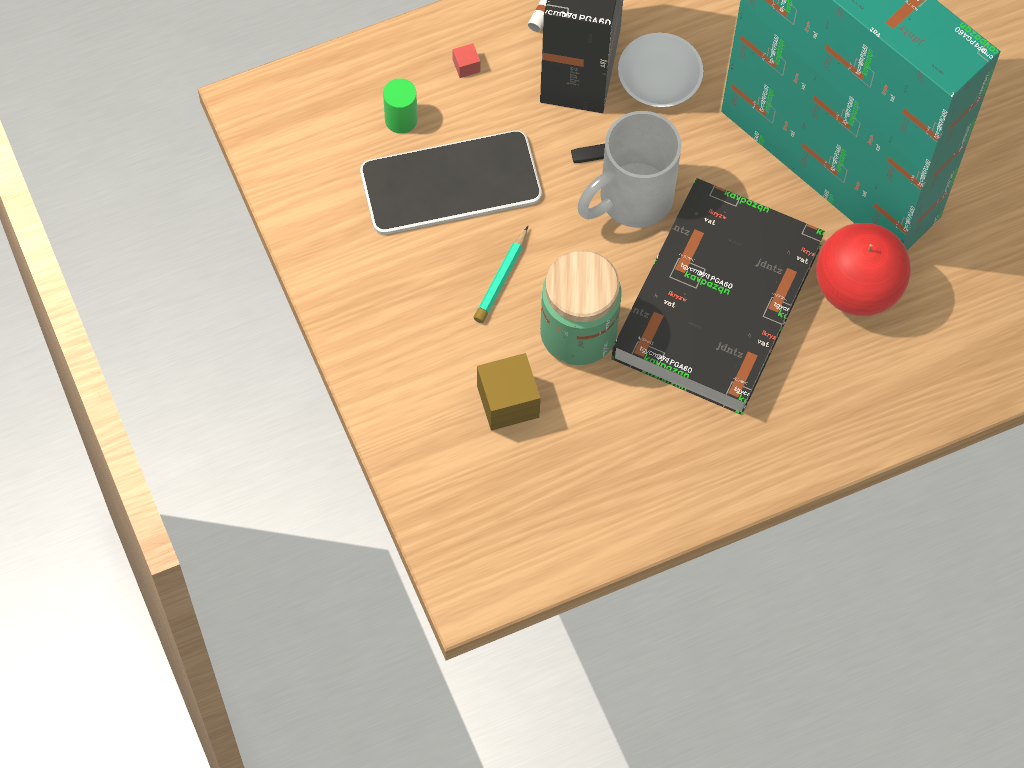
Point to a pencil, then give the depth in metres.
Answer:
(500, 278), 2.356 metres

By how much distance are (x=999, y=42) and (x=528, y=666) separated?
1088 mm

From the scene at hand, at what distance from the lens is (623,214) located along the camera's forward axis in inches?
93.34

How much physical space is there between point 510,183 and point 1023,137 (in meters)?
0.480

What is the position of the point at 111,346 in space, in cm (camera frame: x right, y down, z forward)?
(-51.6, -4.8, 336.8)

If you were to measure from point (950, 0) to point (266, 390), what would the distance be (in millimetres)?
1188

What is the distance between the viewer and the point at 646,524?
227.5cm

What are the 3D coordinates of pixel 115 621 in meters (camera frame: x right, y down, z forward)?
(-0.488, 0.293, 3.223)

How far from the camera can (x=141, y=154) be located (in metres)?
3.479

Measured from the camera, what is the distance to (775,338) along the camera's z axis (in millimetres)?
2339

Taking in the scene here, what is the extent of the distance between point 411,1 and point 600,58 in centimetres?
127.3

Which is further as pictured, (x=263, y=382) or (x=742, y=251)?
(x=263, y=382)

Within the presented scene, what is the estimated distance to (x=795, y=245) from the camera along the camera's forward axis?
235.0 cm

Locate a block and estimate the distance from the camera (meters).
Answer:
[466, 60], 2.432 meters

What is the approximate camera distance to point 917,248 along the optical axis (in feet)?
7.819

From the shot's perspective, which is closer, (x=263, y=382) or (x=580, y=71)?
(x=580, y=71)

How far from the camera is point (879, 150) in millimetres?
2258

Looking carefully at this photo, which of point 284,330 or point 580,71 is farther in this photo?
point 284,330

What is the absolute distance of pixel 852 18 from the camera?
7.002ft
